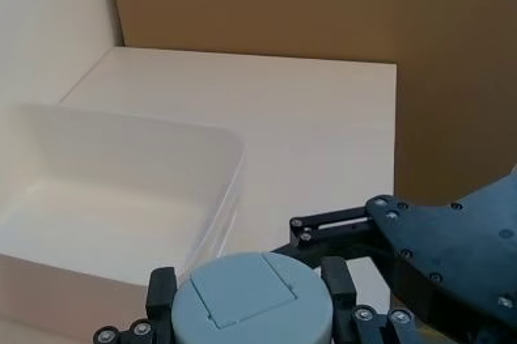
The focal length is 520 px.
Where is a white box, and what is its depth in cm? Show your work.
Location: (41, 220)
Endpoints: (39, 326), (72, 109)
Apparent span = sqrt((72 - 39)**2 + (326 - 109)**2) = 219 px
True span ~ 22.2 cm
Distance from the camera = focal length * true span / apparent span = 520 * 22.2 / 219 = 52.7 cm
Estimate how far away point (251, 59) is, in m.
0.850
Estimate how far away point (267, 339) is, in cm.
15.4
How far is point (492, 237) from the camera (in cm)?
22.0
